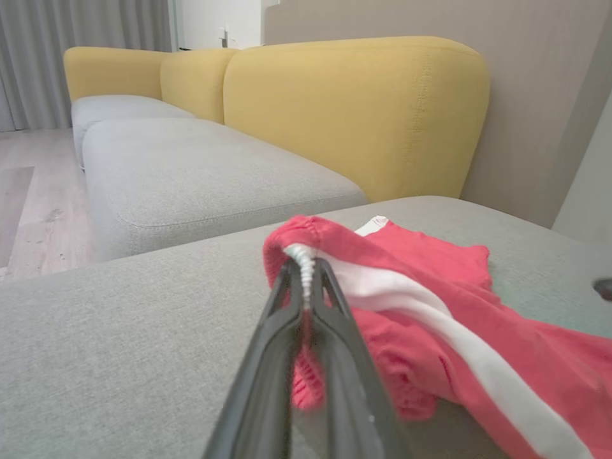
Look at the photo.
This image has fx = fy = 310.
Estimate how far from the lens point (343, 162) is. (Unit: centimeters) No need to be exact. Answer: 89 centimeters or so.
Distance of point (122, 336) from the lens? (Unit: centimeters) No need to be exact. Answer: Somewhere near 22 centimeters.
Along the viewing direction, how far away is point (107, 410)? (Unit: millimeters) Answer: Estimated at 169 millimeters.
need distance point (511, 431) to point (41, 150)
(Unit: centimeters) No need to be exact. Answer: It comes to 284 centimeters.
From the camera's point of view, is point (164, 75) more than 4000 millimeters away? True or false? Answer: False
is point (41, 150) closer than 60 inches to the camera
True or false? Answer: False
